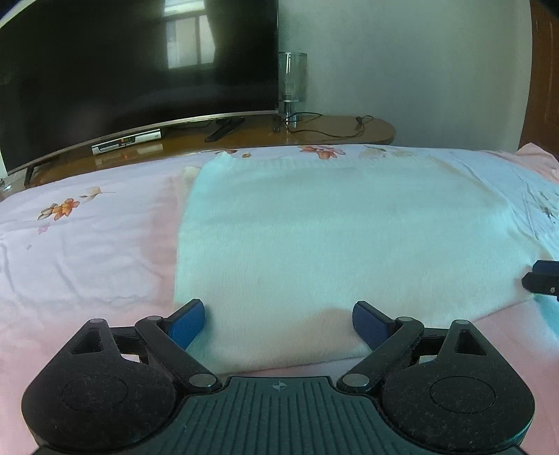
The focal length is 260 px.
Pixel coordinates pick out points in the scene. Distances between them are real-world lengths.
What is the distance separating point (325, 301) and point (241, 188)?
0.17 m

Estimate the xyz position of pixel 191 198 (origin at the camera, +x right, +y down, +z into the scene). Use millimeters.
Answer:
(-91, -45, 256)

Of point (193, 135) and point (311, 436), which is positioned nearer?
point (311, 436)

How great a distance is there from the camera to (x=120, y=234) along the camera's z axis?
20.8 cm

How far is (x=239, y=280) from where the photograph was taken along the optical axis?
167 mm

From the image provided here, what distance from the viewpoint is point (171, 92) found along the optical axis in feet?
2.19

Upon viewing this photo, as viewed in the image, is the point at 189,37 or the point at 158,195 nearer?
the point at 158,195

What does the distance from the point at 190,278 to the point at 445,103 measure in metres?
1.46

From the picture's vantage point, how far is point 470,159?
43.3 cm

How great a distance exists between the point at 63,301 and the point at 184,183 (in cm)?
19.2

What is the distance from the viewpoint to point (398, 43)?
83.5 centimetres

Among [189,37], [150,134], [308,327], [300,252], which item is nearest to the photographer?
[308,327]

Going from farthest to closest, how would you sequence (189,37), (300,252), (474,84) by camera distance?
(474,84) > (189,37) > (300,252)

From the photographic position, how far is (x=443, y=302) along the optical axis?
0.488ft

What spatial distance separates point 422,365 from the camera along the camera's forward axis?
60 mm

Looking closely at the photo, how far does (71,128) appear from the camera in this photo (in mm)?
636

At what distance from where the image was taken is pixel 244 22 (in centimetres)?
56.9

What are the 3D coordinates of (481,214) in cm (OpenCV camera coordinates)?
(24.5, -3.3, 24.7)

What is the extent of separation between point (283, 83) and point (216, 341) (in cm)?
93.1

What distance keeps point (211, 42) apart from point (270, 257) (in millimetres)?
758

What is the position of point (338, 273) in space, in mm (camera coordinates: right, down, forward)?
(39, 22, 173)

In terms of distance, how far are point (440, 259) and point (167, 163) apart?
366 millimetres

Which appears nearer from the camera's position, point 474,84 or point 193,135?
point 193,135
